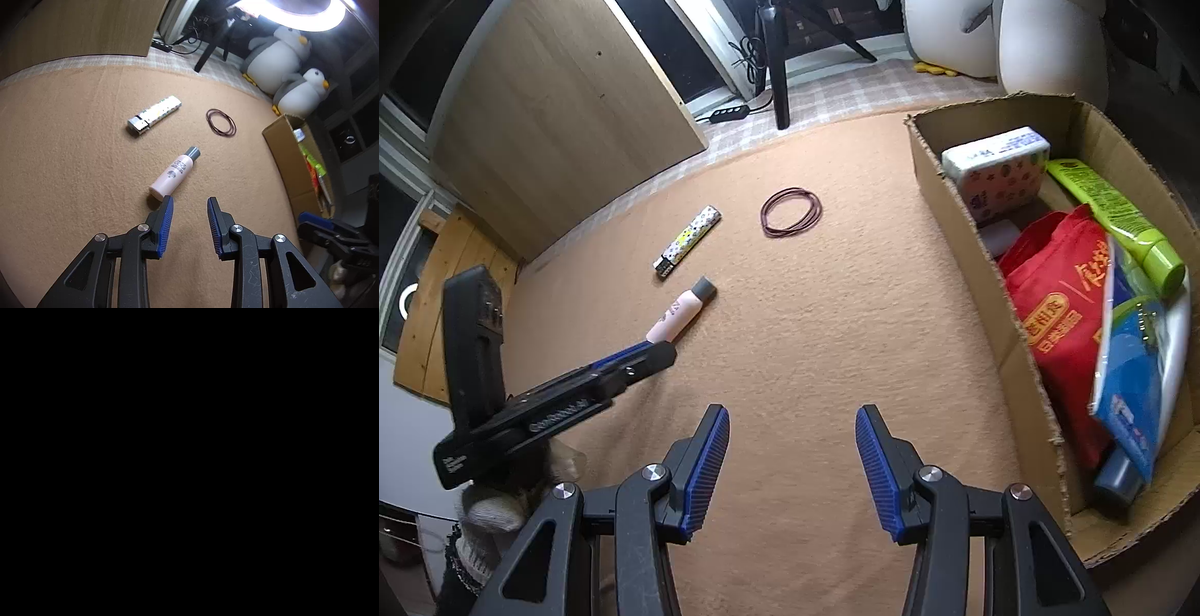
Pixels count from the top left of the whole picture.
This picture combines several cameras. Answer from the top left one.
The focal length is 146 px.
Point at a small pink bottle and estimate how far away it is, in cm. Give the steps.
Position in the image: (174, 173)
Opposite edges: (168, 165), (184, 179)
Size in the image = sqrt((184 - 168)**2 + (179 - 165)**2) = 21 px
Actual size ~ 2.1 cm
Depth = focal length * actual size / size in the image = 146 * 2.1 / 21 = 14.6 cm
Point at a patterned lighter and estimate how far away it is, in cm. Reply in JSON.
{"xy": [154, 116], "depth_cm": 16.9}
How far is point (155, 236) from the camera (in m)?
0.07
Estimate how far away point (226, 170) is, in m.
0.20
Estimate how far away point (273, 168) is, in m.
0.25
